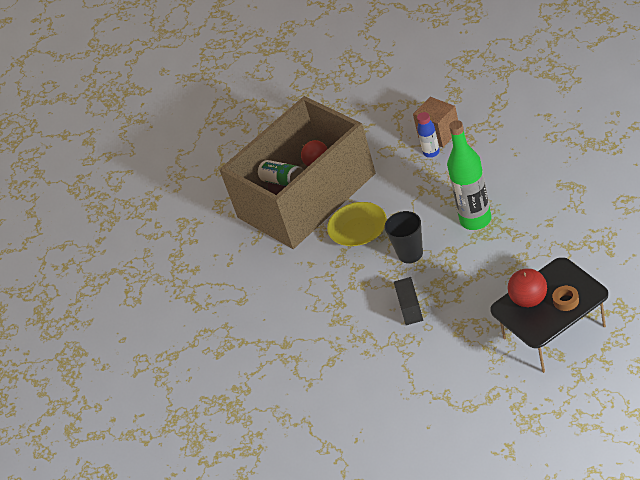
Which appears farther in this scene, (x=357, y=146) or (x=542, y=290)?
(x=357, y=146)

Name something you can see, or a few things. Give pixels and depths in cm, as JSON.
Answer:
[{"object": "bottle", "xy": [467, 181], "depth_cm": 322.6}]

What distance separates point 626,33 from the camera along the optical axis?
3695 mm

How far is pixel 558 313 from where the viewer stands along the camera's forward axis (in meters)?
2.978

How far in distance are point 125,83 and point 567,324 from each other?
1628mm

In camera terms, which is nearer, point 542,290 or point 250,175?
point 542,290

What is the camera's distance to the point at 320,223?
346.5cm

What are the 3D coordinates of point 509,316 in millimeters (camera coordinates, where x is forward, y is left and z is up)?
(3002, -398, -161)

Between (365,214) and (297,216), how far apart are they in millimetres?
172

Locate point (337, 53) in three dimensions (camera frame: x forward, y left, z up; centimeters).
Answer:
(390.4, -4.8, 51.0)

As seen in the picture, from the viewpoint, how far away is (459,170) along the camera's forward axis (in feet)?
10.525

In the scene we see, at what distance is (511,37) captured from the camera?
12.422 ft

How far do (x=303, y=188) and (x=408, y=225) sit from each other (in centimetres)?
26.4

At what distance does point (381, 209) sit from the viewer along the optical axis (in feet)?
11.224

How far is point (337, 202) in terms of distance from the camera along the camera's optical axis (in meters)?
3.481

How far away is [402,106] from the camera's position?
12.123 feet

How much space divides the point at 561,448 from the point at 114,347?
108.6 cm

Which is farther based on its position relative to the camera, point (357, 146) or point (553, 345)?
point (357, 146)
